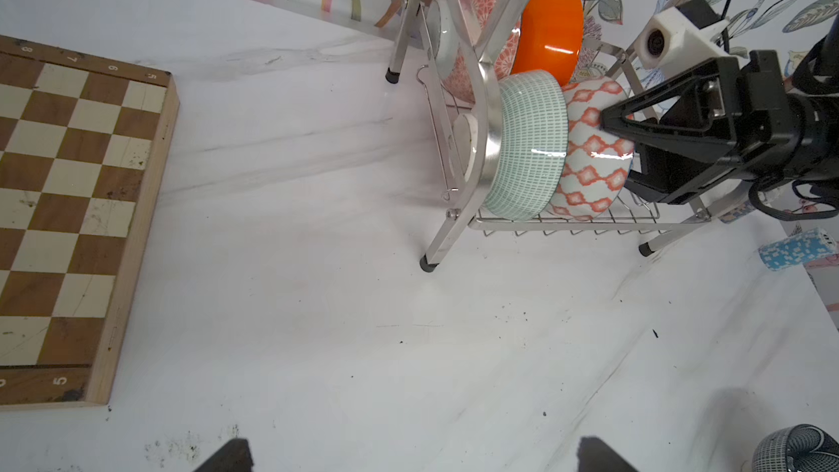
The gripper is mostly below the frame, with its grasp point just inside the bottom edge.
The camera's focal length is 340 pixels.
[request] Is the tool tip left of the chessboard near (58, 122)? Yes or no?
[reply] no
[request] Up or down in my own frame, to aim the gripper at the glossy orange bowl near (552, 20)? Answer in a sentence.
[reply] For pointing at the glossy orange bowl near (552, 20), the required vertical shift in gripper coordinates is up.
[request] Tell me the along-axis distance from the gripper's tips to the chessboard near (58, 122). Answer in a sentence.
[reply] The axial distance from the jaws to the chessboard near (58, 122) is 19.1 centimetres.
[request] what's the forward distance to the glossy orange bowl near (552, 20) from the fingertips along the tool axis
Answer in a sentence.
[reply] For the fingertips to be even with the glossy orange bowl near (552, 20), the arm must advance 29.3 centimetres.
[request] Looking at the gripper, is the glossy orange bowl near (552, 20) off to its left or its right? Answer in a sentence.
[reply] Measured against the claw, the glossy orange bowl near (552, 20) lies right.
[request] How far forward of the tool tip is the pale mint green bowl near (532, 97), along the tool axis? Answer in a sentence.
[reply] Ignoring sideways offset, the pale mint green bowl near (532, 97) is ahead of the fingertips along the gripper's axis by 19.9 centimetres.
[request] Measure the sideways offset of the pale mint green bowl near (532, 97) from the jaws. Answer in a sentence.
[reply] The sideways correction needed to align the end effector with the pale mint green bowl near (532, 97) is 8.2 centimetres to the right.
